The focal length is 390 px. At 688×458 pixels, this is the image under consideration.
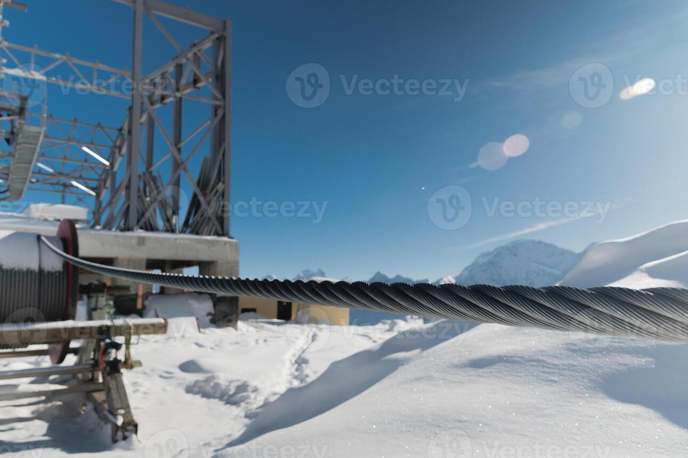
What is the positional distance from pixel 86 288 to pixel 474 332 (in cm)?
629

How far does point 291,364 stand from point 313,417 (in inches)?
119

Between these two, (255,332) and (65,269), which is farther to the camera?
(255,332)

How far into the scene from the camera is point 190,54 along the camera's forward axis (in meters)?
13.0

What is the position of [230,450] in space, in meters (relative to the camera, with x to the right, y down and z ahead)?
(-0.76, 1.47, 2.61)

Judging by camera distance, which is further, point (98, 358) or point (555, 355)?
point (98, 358)

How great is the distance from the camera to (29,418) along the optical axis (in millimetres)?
4039

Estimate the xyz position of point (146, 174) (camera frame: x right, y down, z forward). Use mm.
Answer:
(-7085, -1971, 13947)

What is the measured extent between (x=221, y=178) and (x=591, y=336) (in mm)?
12092

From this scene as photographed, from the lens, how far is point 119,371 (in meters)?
4.29

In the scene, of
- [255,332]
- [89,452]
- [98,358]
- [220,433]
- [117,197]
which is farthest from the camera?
[117,197]

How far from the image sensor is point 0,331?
3581 millimetres

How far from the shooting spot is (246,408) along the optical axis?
451 centimetres

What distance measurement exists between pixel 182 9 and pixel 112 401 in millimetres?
13043

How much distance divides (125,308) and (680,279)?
1089 cm

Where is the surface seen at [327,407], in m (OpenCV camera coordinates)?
(-0.16, 1.67, 3.67)

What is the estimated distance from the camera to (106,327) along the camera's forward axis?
418 cm

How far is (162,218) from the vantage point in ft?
41.9

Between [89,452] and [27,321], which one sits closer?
[89,452]

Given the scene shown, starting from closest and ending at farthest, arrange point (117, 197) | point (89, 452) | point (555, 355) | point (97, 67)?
point (555, 355)
point (89, 452)
point (117, 197)
point (97, 67)

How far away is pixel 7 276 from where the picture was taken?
396 centimetres

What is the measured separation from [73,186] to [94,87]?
16450 millimetres

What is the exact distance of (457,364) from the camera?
3.15 m
